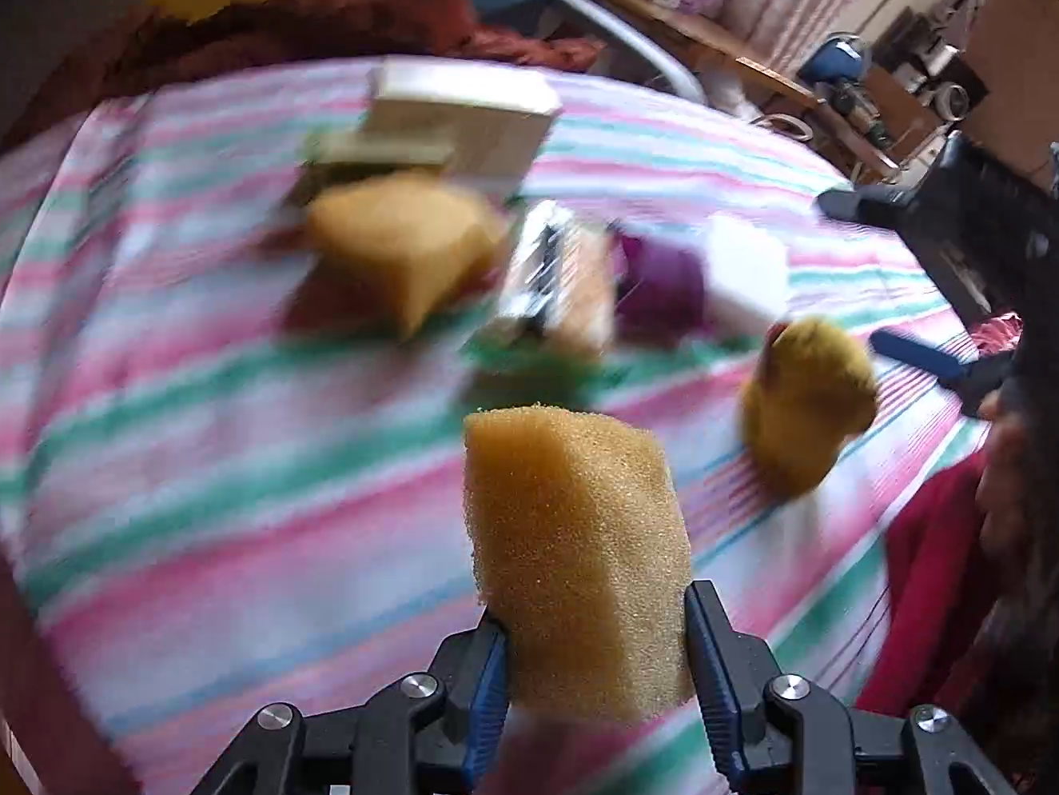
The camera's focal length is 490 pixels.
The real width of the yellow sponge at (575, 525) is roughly 49 mm.
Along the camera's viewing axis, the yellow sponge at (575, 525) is 99 mm out.
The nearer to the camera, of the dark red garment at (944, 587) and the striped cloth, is the striped cloth.
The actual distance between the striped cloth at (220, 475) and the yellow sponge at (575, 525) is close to 115 mm.
